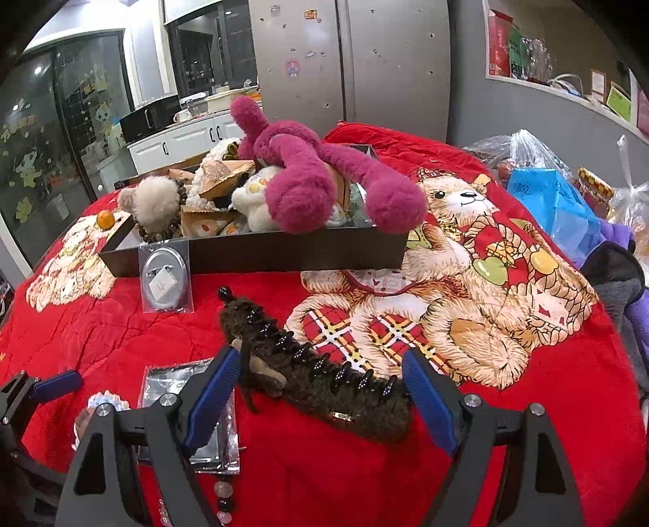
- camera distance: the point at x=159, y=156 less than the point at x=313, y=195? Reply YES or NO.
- NO
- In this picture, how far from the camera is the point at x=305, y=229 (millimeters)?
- 144 millimeters
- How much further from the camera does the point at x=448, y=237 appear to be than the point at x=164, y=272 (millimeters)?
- 37 millimeters
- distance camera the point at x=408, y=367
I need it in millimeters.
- 105 millimeters
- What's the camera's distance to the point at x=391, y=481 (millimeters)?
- 91 millimeters
